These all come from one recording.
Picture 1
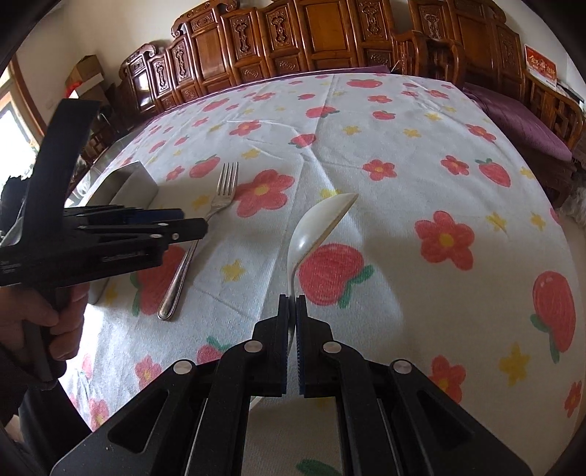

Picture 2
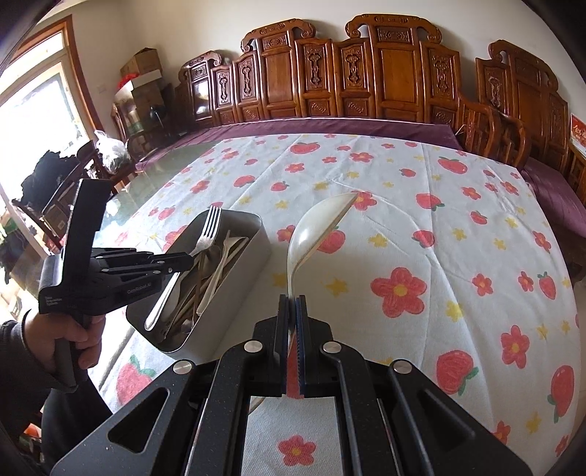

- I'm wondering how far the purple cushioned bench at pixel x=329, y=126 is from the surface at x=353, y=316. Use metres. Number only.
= 0.999
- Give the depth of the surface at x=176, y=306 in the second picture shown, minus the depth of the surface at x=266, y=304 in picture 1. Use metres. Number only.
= 0.119
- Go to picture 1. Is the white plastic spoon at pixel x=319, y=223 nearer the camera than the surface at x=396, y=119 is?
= Yes
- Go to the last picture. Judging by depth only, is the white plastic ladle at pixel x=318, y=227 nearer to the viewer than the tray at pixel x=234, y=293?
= Yes
